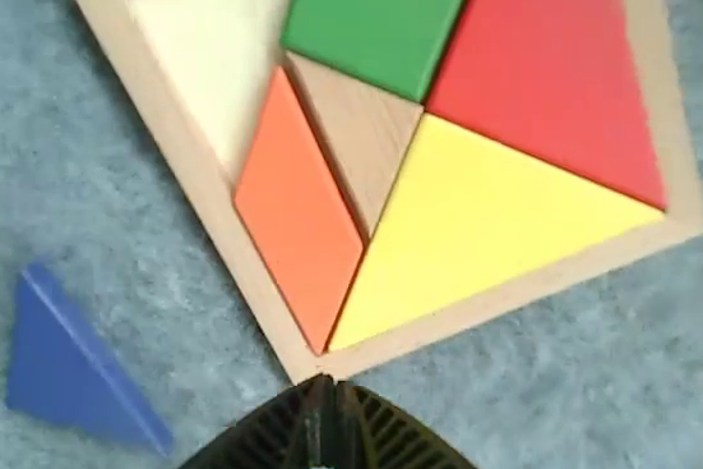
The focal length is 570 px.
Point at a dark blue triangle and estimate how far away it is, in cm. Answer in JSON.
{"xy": [70, 366], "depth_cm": 15.7}
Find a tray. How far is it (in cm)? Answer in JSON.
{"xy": [523, 281], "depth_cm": 15.6}
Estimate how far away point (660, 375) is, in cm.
17.7
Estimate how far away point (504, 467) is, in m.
0.19
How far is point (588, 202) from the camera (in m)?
0.15
